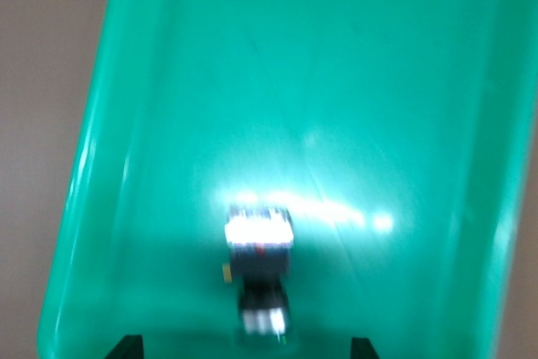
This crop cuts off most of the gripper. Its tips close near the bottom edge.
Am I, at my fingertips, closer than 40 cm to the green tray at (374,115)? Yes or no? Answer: yes
